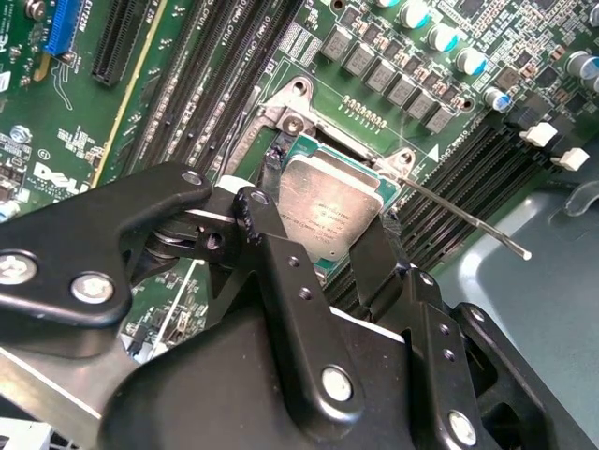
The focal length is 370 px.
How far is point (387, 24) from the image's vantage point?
5.35 inches

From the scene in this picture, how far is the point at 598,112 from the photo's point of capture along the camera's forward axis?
0.505 feet

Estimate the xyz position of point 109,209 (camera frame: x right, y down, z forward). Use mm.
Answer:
(-41, -3, 79)

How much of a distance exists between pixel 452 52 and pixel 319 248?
0.093 metres

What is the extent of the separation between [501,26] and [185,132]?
13.0cm

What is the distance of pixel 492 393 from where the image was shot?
0.320 ft

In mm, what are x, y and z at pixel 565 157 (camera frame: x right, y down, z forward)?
(107, -26, 146)

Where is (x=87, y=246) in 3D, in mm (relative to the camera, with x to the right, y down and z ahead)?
(-39, 4, 68)

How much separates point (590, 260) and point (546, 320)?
0.095 ft

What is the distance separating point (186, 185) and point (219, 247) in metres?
0.021

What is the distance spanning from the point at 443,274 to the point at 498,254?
0.099ft

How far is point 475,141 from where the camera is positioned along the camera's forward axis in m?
0.157

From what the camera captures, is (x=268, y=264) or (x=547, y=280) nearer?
(x=268, y=264)

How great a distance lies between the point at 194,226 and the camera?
10.4 centimetres

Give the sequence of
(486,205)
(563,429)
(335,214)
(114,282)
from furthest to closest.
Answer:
(486,205), (335,214), (563,429), (114,282)

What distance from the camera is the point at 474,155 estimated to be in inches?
6.41

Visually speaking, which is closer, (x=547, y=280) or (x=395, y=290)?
(x=395, y=290)

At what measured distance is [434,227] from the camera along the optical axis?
0.609ft

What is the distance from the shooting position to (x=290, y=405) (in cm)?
6.1

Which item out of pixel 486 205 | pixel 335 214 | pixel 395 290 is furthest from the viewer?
pixel 486 205

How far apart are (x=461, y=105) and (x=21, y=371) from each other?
162 millimetres

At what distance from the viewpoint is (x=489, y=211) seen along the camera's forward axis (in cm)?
17.8

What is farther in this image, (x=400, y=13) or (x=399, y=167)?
(x=399, y=167)
